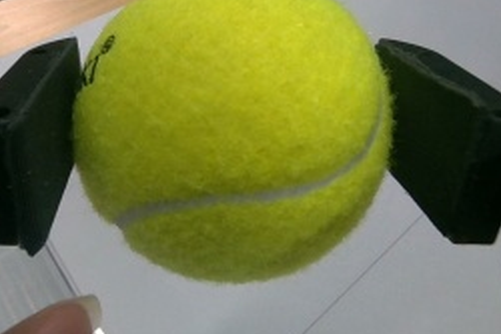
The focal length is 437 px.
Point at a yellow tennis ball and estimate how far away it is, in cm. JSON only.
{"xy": [233, 123], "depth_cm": 7.8}
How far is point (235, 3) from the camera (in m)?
0.086
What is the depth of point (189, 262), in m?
0.089
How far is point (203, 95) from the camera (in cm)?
7.9
